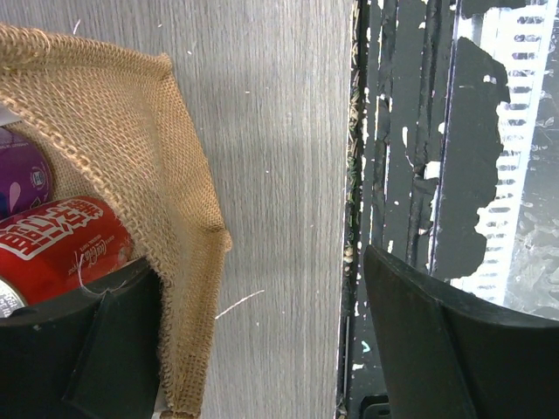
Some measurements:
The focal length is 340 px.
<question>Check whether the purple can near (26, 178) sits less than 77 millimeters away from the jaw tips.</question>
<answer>no</answer>
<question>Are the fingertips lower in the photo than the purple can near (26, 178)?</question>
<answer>yes</answer>
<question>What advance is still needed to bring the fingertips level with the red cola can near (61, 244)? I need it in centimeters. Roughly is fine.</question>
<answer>1</answer>
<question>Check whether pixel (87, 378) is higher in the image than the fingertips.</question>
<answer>no</answer>
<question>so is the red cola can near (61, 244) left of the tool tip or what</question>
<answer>yes</answer>
